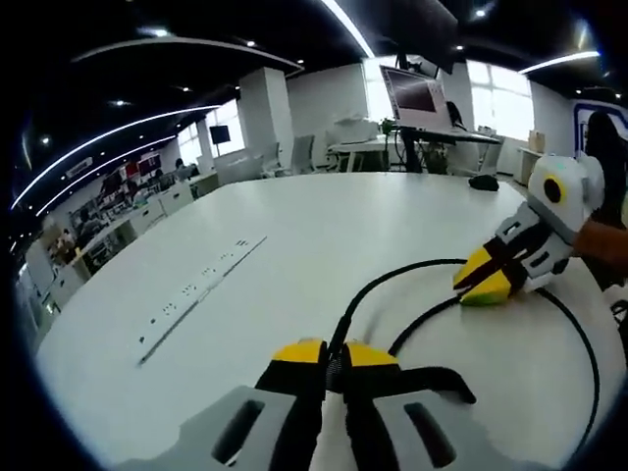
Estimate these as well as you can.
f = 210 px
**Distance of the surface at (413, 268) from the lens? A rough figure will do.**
The depth is 20 cm.

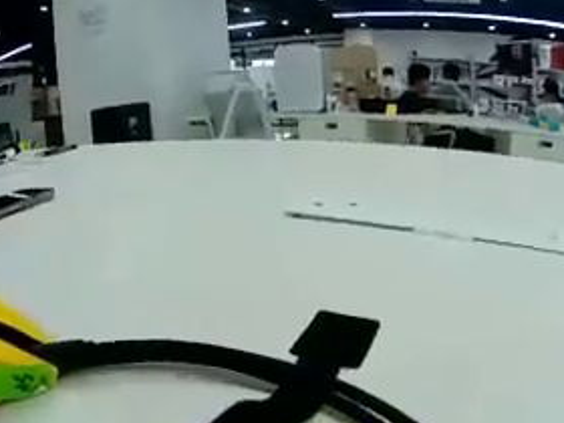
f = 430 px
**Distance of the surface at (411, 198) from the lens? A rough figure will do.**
The depth is 46 cm.

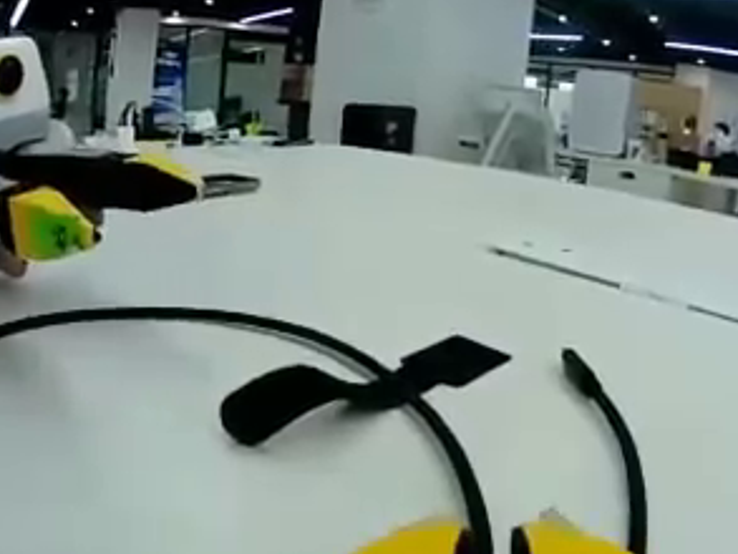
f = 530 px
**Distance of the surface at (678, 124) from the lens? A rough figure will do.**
The depth is 228 cm.

